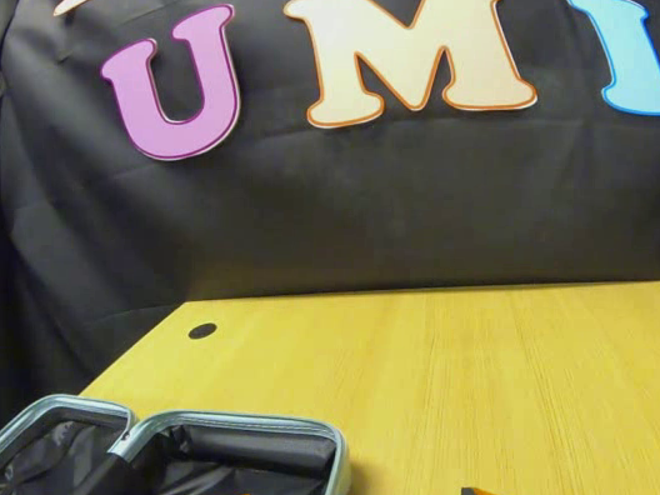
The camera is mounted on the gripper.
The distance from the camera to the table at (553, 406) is 37.3cm.
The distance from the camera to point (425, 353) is 52.9cm.
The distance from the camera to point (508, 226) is 65.4cm.
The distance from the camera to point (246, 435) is 35.4cm.
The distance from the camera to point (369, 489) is 31.5cm.
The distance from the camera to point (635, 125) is 54.3cm.
